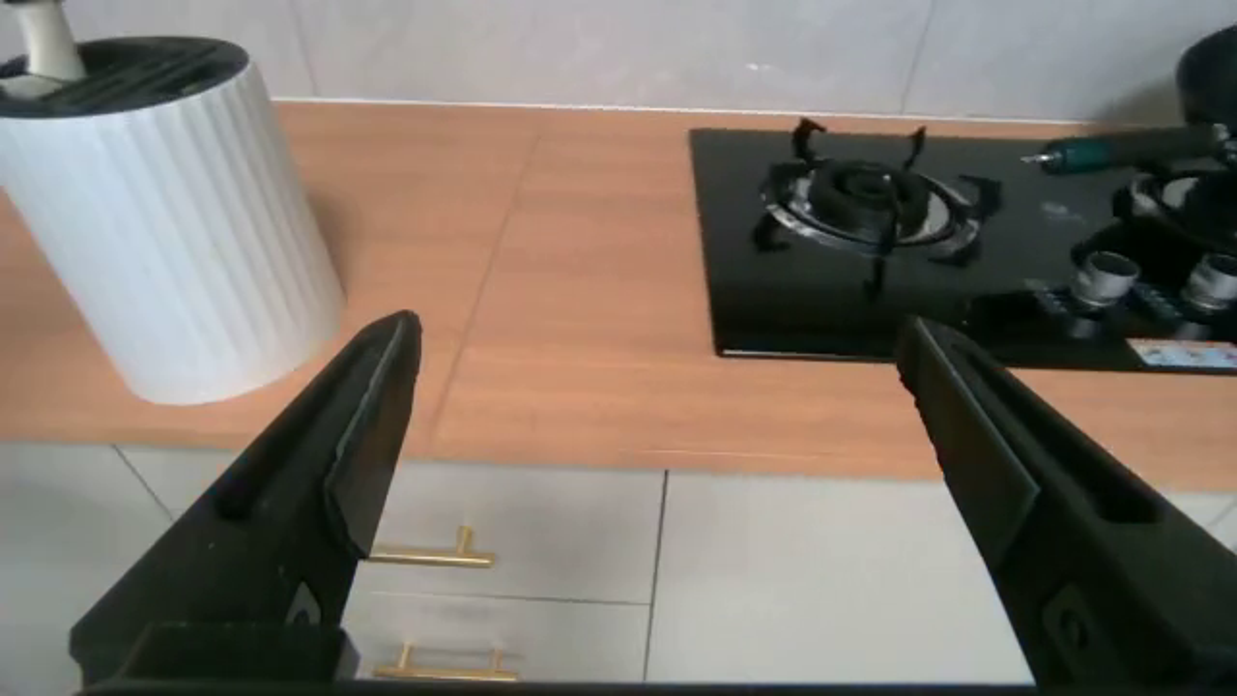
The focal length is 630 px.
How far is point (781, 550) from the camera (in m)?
0.495
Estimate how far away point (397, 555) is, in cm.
50.0
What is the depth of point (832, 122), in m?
0.804
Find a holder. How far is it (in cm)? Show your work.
Position in the image: (172, 213)
Opposite edges: (97, 42), (232, 394)
Apparent size = sqrt((232 - 97)^2 + (394 - 42)^2) = 377 px
Actual size: about 23.3 cm
Distance from the camera = focal length * actual size / apparent size = 630 * 23.3 / 377 = 38.9 cm
